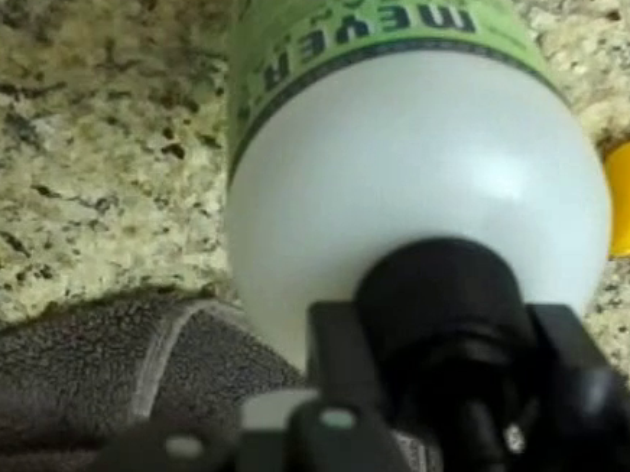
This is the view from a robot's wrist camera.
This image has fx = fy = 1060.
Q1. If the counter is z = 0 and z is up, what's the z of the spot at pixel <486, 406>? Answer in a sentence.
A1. Measured up from the counter, the spot at pixel <486, 406> is at 208 mm.

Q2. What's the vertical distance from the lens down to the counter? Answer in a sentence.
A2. The lens's height over the counter is 317 mm.

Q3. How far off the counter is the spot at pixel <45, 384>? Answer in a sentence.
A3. Relative to the counter, the height of the spot at pixel <45, 384> is 24 mm.

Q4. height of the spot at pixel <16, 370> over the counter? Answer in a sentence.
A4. Relative to the counter, the height of the spot at pixel <16, 370> is 19 mm.

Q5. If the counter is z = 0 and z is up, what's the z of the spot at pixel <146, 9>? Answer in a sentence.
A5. Relative to the counter, the height of the spot at pixel <146, 9> is 0 mm.

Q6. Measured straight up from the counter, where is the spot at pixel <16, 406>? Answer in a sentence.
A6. The spot at pixel <16, 406> is 25 mm above the counter.

